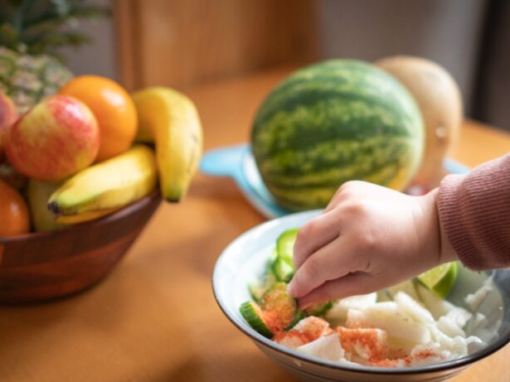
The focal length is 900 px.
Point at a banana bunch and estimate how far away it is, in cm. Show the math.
Location: (138, 161)
Edges: (58, 223), (197, 113)
Span in pixels = sqrt((197 - 58)**2 + (223 - 113)**2) = 177 px
True span ~ 16.3 cm
Distance from the camera = focal length * true span / span in pixels = 900 * 16.3 / 177 = 82.9 cm
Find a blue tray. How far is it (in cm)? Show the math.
Location: (252, 180)
Edges: (199, 166), (463, 172)
Span in pixels = sqrt((463 - 199)**2 + (172 - 166)**2) = 264 px
True span ~ 31.0 cm
Distance from the camera = focal length * true span / span in pixels = 900 * 31.0 / 264 = 105.7 cm
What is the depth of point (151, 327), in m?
0.811
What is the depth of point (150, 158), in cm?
84.7
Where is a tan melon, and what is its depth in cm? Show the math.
Location: (430, 108)
Edges: (417, 57), (439, 180)
Span in pixels = sqrt((439 - 417)**2 + (180 - 57)**2) = 125 px
True span ~ 14.4 cm
Distance from the camera = focal length * true span / span in pixels = 900 * 14.4 / 125 = 103.7 cm
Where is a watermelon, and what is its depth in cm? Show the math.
Location: (335, 132)
Edges: (253, 154), (418, 110)
Span in pixels = sqrt((418 - 253)**2 + (154 - 110)**2) = 171 px
True span ~ 17.7 cm
Distance from the camera = focal length * true span / span in pixels = 900 * 17.7 / 171 = 93.2 cm
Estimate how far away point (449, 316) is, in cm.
72.8
